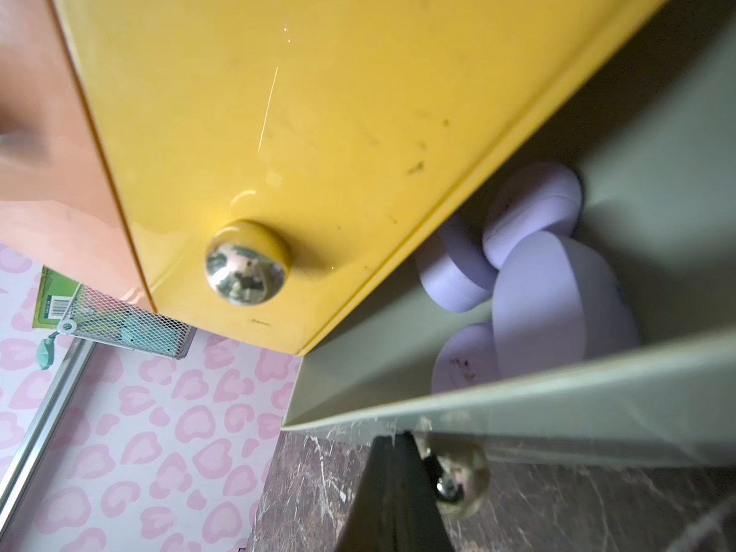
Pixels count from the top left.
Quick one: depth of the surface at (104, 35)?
About 5.7 cm.
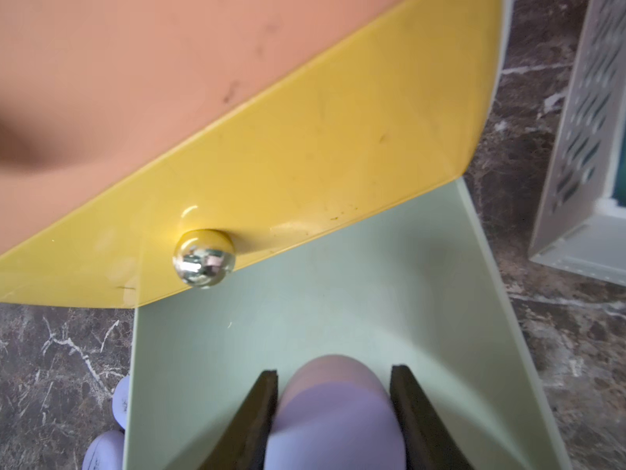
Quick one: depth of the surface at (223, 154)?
About 6.6 cm.
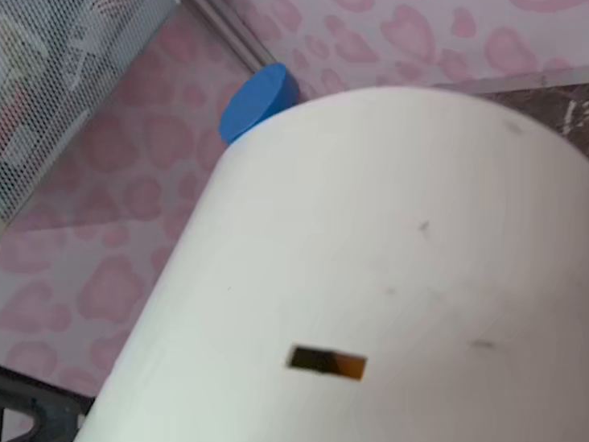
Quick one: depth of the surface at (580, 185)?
About 18.8 cm.
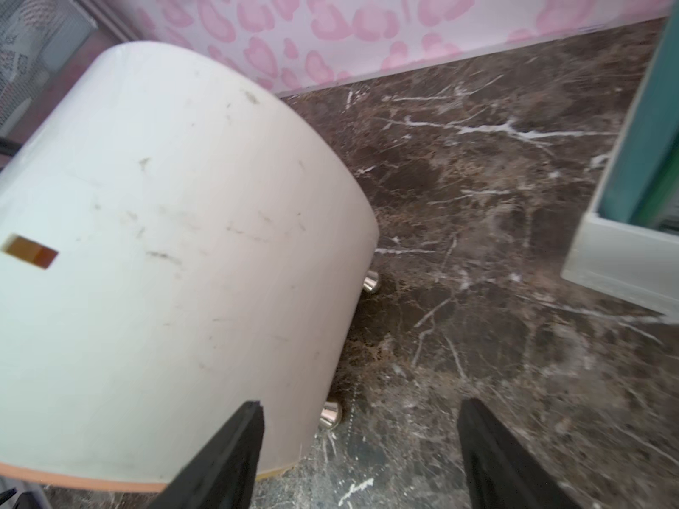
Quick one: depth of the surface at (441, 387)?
About 24.2 cm.
